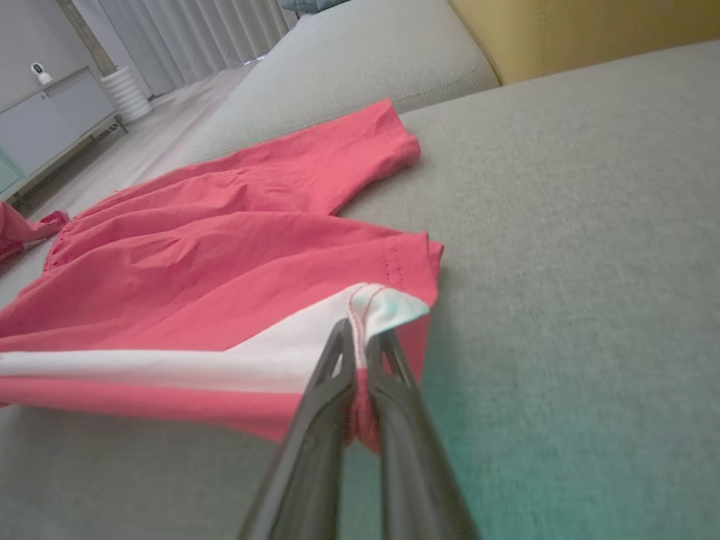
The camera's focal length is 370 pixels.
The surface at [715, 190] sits 18.1 cm from the camera.
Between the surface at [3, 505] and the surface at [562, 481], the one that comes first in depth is the surface at [562, 481].
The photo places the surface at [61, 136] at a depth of 234.7 cm.
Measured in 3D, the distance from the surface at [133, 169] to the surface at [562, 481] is 242.6 cm.
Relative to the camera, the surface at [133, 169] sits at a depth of 205.9 cm.
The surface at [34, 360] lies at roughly 15.7 cm from the camera.
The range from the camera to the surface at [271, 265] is 18.4 cm.
